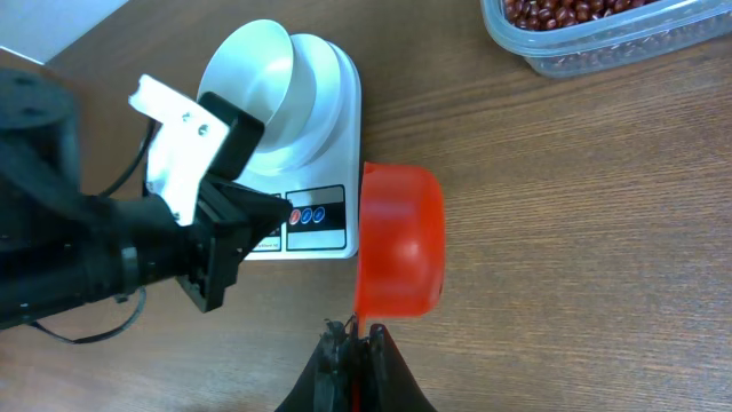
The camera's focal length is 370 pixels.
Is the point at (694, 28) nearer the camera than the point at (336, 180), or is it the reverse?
The point at (694, 28)

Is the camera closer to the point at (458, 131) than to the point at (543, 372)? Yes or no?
No

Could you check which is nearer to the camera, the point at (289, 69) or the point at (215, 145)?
The point at (215, 145)

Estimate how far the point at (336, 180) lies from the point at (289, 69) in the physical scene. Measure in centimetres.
About 9.8cm

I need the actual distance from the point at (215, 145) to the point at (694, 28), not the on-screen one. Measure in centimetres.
About 27.7cm

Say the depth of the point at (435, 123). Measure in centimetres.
About 31.3cm

